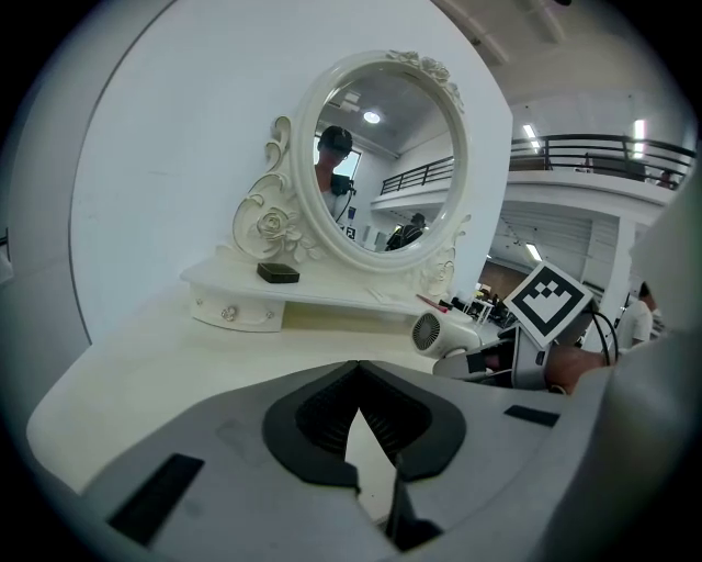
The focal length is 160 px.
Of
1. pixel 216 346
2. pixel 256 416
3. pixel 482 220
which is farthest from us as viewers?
pixel 482 220

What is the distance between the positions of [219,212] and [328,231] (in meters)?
0.237

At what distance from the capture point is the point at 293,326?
12.96 inches

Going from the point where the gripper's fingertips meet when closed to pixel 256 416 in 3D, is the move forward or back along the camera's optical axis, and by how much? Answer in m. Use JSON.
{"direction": "back", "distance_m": 0.062}

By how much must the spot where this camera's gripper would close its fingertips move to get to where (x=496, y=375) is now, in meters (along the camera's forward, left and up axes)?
(0.011, -0.133, -0.040)

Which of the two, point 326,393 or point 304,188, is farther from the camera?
point 304,188

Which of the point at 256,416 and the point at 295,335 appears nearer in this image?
the point at 256,416

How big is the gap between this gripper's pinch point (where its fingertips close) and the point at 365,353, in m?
0.229

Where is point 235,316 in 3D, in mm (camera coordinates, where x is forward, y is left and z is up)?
(242, 199, -60)

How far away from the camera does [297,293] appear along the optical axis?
27.6 centimetres

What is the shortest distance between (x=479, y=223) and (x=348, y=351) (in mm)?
674

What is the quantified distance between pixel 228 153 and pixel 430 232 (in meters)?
0.558

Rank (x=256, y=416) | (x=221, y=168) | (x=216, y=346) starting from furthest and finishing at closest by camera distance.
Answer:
(x=221, y=168), (x=216, y=346), (x=256, y=416)

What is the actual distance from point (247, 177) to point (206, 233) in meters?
0.145

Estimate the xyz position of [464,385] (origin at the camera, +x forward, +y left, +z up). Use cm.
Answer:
(6.7, -5.7, -5.4)

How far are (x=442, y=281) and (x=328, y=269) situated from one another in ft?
1.254

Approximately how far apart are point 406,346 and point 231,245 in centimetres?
46.2

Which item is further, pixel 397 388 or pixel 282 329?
pixel 282 329

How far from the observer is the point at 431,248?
0.462 metres

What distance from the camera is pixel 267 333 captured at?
0.281 m

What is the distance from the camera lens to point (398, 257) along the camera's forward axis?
1.440ft

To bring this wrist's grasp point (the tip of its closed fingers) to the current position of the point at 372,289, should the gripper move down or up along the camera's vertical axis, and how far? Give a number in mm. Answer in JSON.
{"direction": "up", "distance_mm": 32}

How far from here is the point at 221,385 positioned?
0.505 feet

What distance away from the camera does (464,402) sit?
5.5 cm

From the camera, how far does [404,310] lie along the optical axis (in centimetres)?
37.1

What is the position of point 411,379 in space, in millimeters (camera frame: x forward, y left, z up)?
(80, -32, -53)

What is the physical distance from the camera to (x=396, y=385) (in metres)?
0.074
